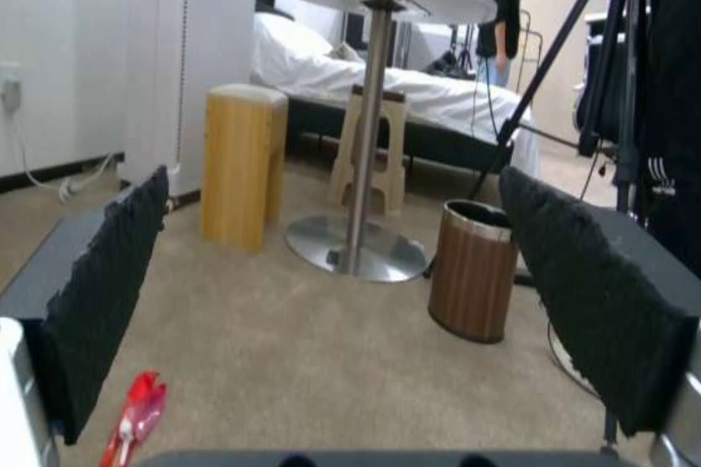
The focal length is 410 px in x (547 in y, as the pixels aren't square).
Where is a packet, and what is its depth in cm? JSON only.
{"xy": [130, 421], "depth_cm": 69.4}
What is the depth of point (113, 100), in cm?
202.3
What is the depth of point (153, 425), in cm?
73.1
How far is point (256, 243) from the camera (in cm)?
143.4
